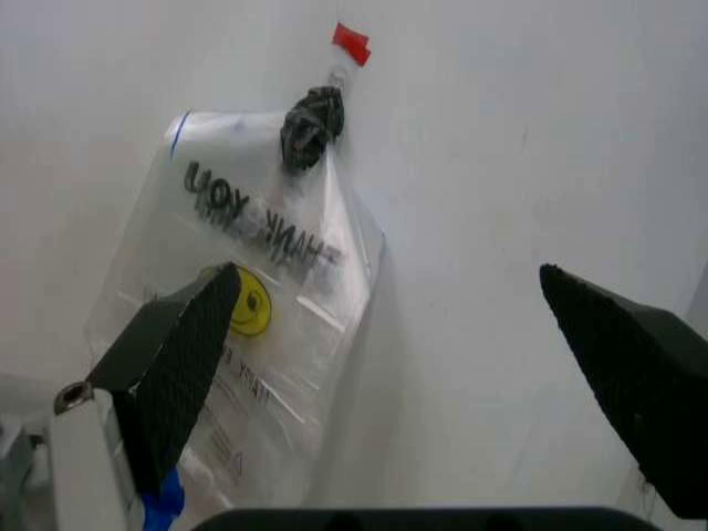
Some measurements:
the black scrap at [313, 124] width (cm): 6.0
